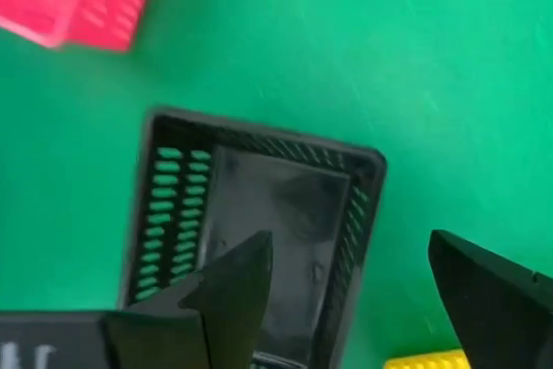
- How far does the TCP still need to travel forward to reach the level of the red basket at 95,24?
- About 3.9 inches
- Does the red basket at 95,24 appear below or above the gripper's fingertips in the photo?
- Above
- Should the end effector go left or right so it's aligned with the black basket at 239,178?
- Left
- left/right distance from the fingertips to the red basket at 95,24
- 5.1 inches to the left
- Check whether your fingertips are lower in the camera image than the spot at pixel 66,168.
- Yes
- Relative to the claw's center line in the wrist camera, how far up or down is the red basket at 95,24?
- 3.0 inches up
